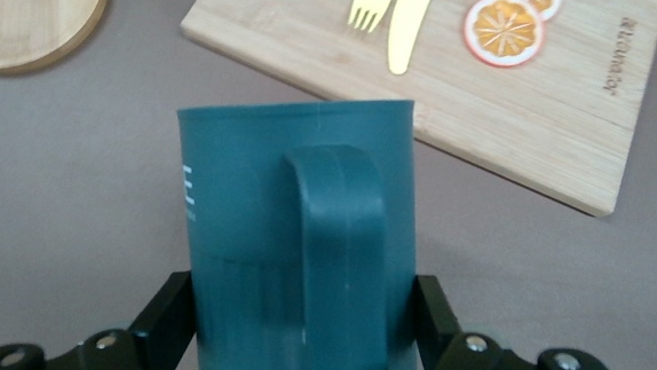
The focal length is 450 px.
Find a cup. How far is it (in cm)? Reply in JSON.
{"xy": [301, 191], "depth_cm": 10.3}
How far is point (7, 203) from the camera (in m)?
0.296
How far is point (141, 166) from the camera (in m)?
0.307
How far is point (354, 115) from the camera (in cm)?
11.5
